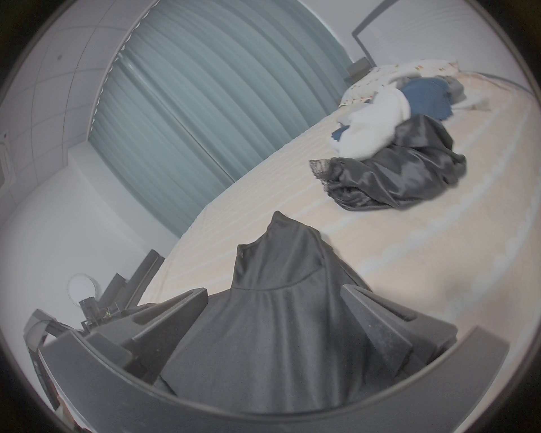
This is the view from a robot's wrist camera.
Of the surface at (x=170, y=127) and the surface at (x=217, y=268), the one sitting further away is the surface at (x=170, y=127).
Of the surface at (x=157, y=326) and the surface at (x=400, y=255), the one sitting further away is the surface at (x=400, y=255).
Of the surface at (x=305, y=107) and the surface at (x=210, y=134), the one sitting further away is the surface at (x=210, y=134).
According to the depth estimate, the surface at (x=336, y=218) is 0.21 metres from the camera.
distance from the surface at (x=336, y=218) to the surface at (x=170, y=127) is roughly 1.83 metres
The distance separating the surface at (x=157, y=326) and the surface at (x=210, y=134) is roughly 1.61 metres.
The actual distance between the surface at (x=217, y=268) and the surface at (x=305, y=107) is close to 1.41 metres.
